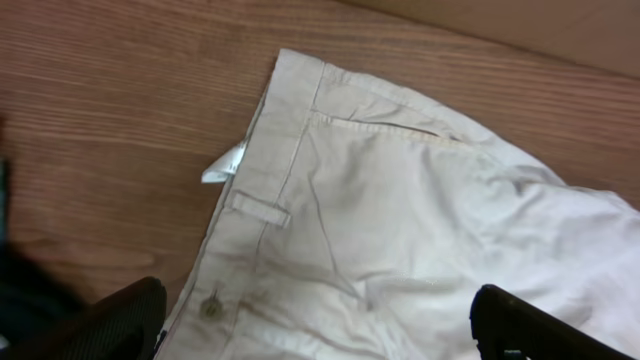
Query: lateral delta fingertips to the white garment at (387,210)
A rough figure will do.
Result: right 6 centimetres
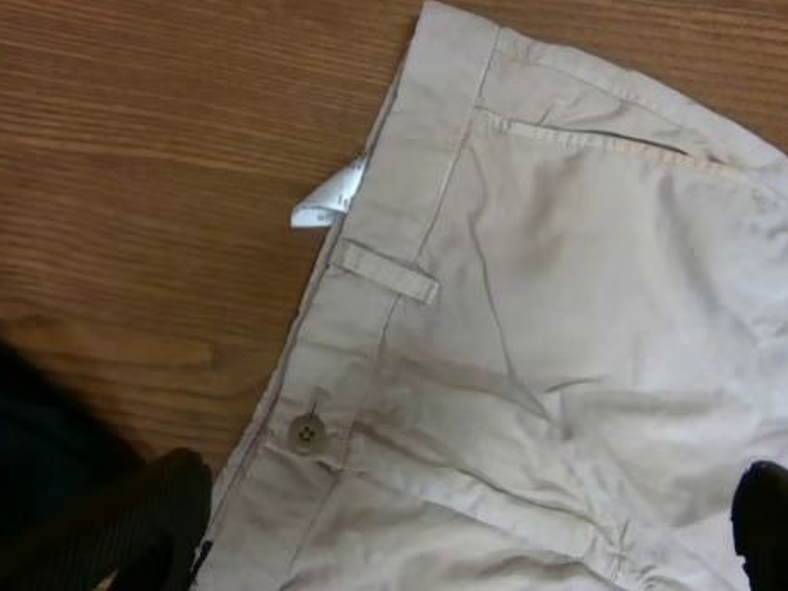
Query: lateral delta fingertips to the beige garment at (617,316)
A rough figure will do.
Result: right 8 centimetres
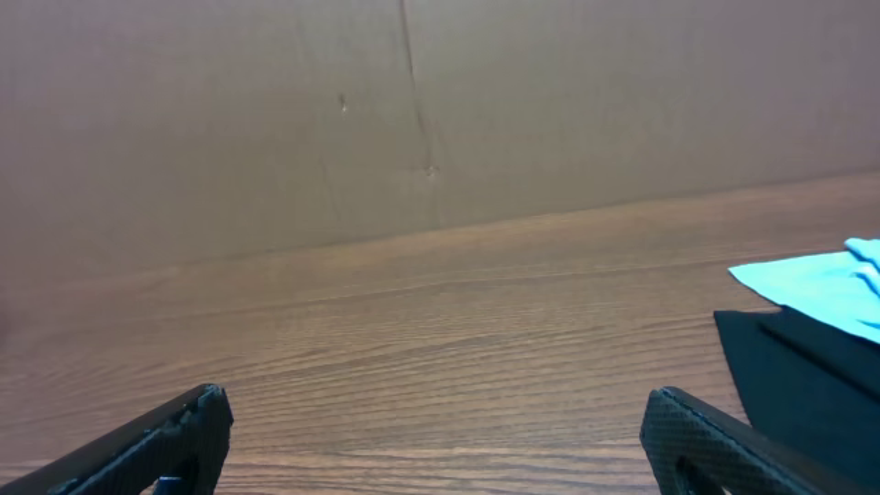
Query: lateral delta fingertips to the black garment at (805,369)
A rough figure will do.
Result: right 25 centimetres
